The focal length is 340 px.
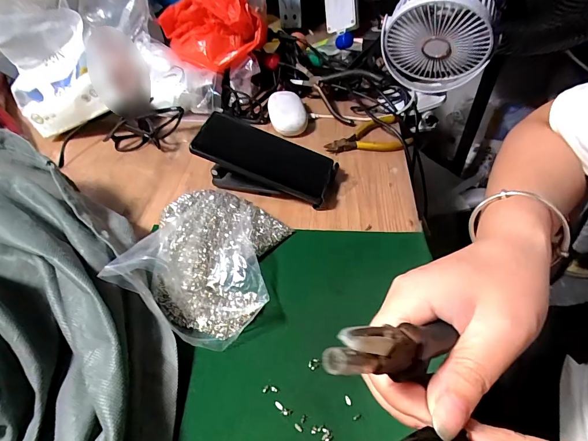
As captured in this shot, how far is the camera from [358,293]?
1.082 feet

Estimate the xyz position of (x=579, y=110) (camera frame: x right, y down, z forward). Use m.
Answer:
(0.217, -0.084, 0.261)

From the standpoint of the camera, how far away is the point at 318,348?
29.8cm

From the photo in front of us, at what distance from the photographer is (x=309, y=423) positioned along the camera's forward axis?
0.260 meters

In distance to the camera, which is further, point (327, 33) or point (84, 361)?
point (327, 33)

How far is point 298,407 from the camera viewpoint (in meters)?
0.267

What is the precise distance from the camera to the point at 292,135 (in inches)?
19.96

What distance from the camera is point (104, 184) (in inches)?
18.44

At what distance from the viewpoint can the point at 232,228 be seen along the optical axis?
36.3cm

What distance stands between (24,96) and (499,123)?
135.5cm

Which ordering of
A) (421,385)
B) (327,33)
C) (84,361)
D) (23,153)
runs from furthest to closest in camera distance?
1. (327,33)
2. (23,153)
3. (84,361)
4. (421,385)

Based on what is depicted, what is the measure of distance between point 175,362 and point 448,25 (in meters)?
0.525

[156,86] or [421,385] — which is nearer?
[421,385]

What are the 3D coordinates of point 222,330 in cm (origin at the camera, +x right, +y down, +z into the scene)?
(-6.5, 10.0, 31.2)

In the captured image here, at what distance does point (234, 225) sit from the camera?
1.198 ft

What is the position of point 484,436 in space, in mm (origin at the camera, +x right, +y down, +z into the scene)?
(81, 91, 145)

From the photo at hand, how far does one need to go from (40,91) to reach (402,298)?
59.0 centimetres

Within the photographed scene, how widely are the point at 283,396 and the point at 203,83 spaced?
46.7 cm

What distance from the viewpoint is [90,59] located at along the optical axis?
18.03 inches

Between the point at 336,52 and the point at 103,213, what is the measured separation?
48.5 cm

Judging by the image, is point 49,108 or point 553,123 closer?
point 553,123

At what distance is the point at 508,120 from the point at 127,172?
4.031ft

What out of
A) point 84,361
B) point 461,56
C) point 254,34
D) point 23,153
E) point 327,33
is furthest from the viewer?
point 327,33
